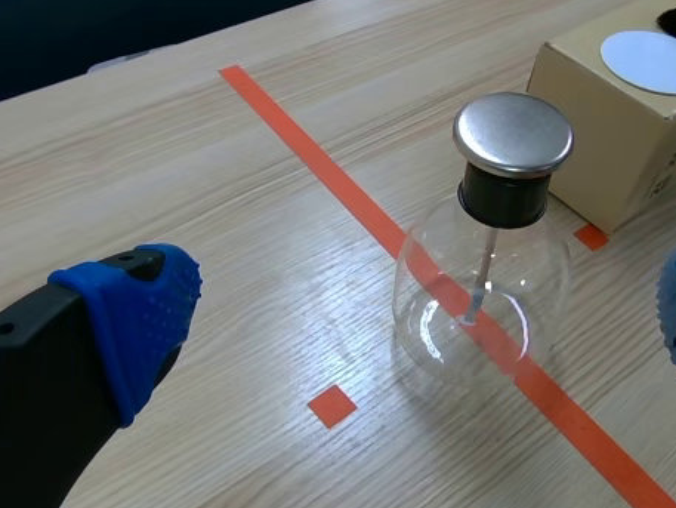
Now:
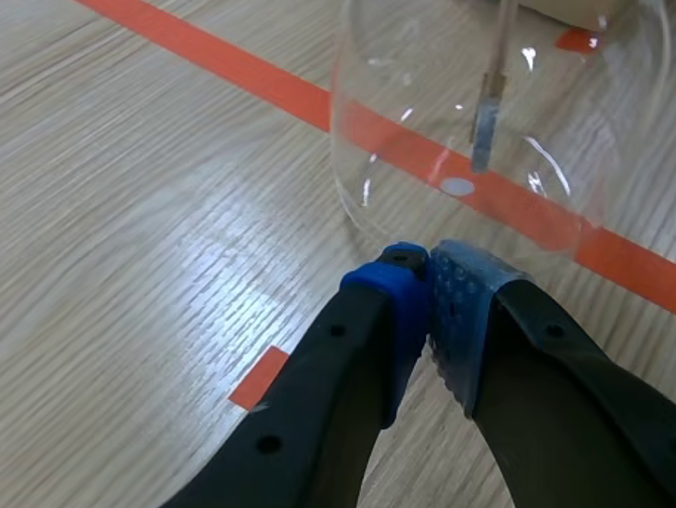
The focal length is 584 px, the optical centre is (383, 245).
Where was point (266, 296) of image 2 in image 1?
[340, 357]
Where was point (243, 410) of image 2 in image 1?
[312, 412]
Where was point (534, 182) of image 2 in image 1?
[512, 330]
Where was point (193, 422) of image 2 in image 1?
[286, 411]
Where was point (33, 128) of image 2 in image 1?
[245, 224]
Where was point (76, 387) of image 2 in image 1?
[238, 376]
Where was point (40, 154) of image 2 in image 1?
[246, 241]
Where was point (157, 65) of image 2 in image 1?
[319, 198]
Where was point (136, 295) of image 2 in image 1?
[276, 337]
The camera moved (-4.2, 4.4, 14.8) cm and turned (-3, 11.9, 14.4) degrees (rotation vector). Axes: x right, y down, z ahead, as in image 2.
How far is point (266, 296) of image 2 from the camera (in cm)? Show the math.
In image 1: (340, 357)
Lens distortion: small
With the camera's turn undone = (340, 357) rotated by (3, -11.9, -14.4) degrees = (243, 352)
Shift in y = 352 - 296 = 56 px
Pixels from centre = 352 - 245 = 107 px
Depth = (focal length * move down - pixels from centre * move ahead) / shift = (584 * 4.4 - 107 * 14.8) / 56 = (2569.6 - 1583.6) / 56 = 986 / 56 = 17.6 cm
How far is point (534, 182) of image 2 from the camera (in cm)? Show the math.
In image 1: (512, 330)
Lens distortion: small
With the camera's turn undone = (512, 330) rotated by (3, -11.9, -14.4) degrees = (402, 279)
Shift in x = 402 - 534 = -132 px
Pixels from centre = 402 - 383 = 19 px
Depth = (focal length * move right - pixels from centre * move ahead) / shift = (584 * (-4.2) - 19 * 14.8) / (-132) = (-2452.8 - 281.2) / (-132) = -2734 / (-132) = 20.7 cm
